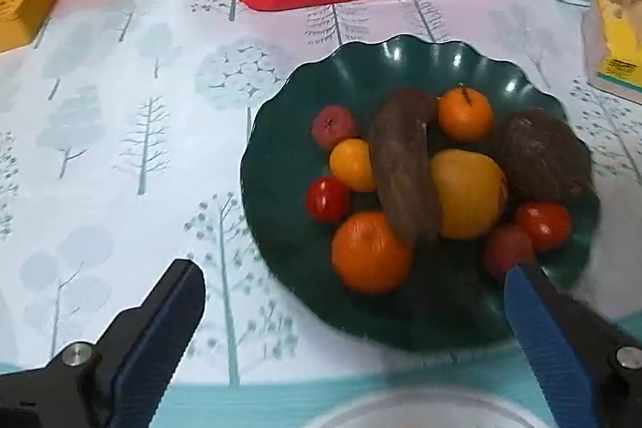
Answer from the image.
Relative to the dark green scalloped plate near (448, 305), the small red tomato near (326, 200) is on the left in the image.
In image terms, the vertical direction the dark green scalloped plate near (448, 305) must move to reach the small red tomato near (326, 200) is up.
